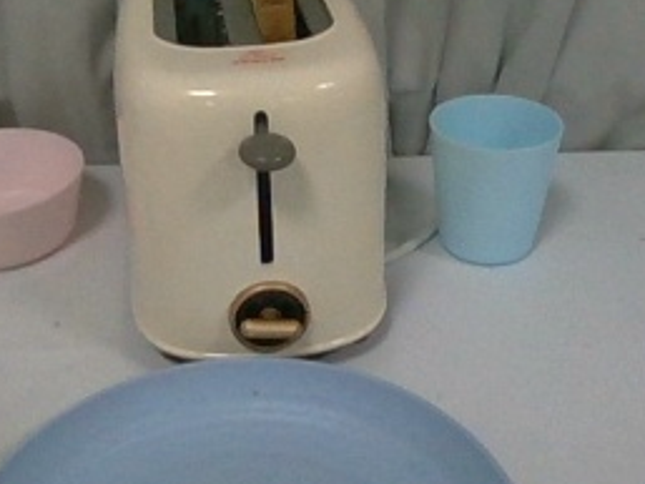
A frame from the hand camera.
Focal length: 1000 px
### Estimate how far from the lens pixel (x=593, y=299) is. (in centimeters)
58.6 cm

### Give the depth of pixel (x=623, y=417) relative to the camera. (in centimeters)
50.2 cm

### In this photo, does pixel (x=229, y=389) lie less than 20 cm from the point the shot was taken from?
No

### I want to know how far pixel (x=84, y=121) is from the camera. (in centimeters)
68.9 cm

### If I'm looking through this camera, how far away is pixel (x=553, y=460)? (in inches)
18.8 in

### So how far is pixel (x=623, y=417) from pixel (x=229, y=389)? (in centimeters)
19.4 cm

